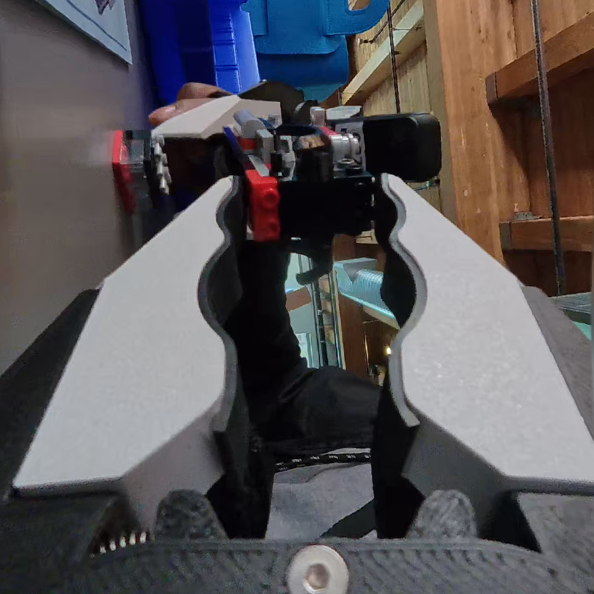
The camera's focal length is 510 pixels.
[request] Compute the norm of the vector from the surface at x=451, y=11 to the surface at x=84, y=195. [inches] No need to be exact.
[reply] 182 inches
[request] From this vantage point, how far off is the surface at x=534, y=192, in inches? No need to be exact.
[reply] Somewhere near 161 inches.
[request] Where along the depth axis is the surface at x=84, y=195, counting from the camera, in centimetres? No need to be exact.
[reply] The depth is 17 centimetres.
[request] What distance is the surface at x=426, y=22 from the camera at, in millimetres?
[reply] 4164 millimetres.
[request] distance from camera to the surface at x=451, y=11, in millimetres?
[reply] Roughly 3903 millimetres.
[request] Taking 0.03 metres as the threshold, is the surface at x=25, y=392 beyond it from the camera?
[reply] yes
